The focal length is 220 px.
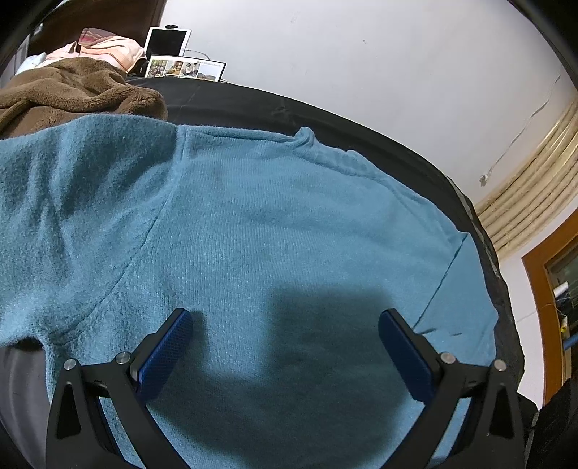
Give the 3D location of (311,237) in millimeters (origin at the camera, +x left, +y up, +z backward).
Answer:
(-21, 6, -178)

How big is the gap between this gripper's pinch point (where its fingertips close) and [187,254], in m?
0.069

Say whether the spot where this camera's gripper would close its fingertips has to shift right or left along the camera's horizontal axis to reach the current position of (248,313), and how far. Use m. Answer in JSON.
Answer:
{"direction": "left", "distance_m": 0.022}

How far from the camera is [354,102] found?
0.746 m

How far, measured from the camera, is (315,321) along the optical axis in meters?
0.142

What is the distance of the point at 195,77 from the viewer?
0.520m

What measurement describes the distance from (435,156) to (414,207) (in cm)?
84.6

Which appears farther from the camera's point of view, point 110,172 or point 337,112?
point 337,112

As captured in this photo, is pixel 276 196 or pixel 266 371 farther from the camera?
pixel 276 196

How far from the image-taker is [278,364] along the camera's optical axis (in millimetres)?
118

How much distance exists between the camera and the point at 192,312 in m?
0.116

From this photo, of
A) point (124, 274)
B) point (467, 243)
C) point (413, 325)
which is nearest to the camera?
point (124, 274)

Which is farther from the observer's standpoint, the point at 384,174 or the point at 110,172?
the point at 384,174

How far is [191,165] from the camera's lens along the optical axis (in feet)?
0.549

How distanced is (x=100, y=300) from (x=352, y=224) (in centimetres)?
21.2

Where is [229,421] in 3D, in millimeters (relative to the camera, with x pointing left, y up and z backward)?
(30, -96, -90)

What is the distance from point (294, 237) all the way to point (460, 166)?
1.159m

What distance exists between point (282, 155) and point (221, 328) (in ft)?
0.599

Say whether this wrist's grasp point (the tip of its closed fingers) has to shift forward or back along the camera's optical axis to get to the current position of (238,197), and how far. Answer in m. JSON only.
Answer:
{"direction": "forward", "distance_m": 0.040}

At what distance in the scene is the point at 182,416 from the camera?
8.1cm

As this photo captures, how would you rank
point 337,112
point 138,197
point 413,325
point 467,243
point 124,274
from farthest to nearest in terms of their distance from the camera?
1. point 337,112
2. point 467,243
3. point 413,325
4. point 138,197
5. point 124,274

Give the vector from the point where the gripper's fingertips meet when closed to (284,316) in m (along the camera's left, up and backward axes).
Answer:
(0.000, -0.011, -0.005)

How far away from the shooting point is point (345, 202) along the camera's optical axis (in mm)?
221

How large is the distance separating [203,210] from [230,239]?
0.030 metres

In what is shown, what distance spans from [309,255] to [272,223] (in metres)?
0.038

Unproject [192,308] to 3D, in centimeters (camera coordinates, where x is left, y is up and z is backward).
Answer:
(5.4, -3.7, -11.7)

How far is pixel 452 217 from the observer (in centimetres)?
36.5
